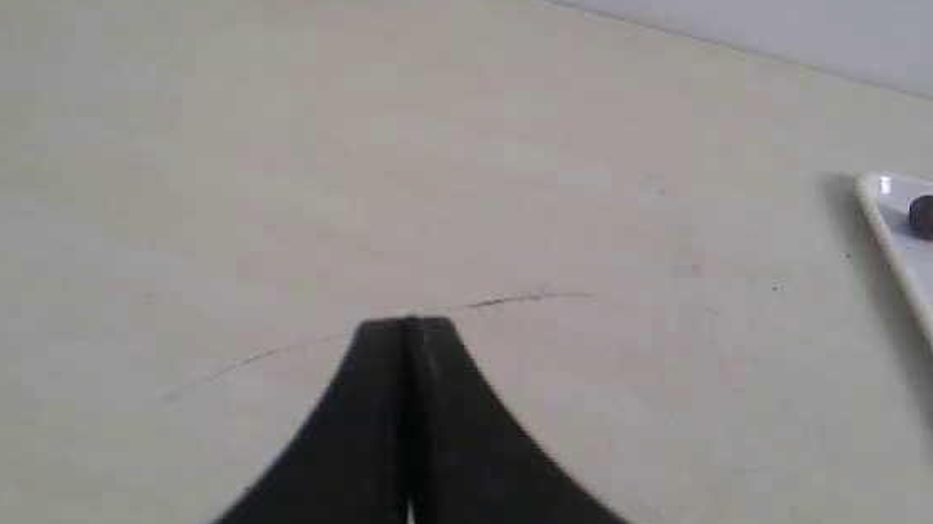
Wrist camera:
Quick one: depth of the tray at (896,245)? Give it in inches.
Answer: 17.8
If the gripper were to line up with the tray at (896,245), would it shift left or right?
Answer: right
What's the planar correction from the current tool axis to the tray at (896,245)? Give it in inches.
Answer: 10.7 to the right; 5.1 down
